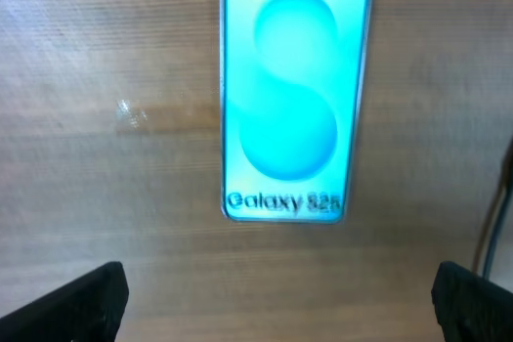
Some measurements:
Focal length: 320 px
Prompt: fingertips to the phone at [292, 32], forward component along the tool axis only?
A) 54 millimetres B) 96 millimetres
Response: B)

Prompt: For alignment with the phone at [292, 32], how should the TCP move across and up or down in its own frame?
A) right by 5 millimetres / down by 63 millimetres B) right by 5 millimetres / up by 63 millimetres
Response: B)

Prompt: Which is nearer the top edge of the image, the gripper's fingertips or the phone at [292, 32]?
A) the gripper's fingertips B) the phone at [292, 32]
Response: B)

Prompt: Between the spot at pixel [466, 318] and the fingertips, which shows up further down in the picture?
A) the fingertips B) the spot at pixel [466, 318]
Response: B)

